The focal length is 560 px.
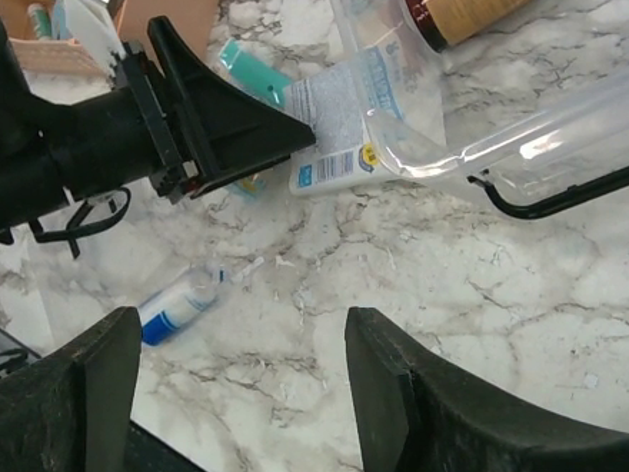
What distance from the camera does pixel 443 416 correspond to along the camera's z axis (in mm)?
78

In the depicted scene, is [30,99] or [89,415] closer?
[89,415]

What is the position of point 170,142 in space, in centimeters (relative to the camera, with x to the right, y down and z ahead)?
(-8.1, -5.3, 31.2)

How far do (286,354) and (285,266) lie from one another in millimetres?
63

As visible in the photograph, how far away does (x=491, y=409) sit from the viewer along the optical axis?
8.0 centimetres

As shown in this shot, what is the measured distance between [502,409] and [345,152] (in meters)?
0.304

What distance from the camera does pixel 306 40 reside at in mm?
428

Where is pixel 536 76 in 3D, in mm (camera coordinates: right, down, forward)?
(125, -90, 329)

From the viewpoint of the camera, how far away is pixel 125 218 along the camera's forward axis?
1.723 ft

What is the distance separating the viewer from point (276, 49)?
0.444 metres

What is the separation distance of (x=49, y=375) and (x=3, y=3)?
686mm

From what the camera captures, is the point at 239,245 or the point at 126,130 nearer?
the point at 126,130

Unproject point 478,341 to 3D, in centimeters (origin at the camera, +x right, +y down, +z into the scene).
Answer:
(9.3, 6.0, 32.7)

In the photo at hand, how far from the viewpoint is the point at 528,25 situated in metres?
0.335

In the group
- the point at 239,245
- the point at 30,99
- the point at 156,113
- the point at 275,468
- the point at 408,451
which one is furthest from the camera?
the point at 239,245

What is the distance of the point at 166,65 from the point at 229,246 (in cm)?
16.6

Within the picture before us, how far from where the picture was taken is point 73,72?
0.590 metres

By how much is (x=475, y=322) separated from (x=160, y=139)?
0.207m

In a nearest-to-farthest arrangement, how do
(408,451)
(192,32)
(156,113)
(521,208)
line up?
(408,451) → (521,208) → (156,113) → (192,32)

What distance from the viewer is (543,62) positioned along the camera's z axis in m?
0.327

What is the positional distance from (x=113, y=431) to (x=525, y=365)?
25.2 centimetres

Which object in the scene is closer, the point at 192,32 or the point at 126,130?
the point at 126,130

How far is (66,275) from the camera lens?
22.44 inches
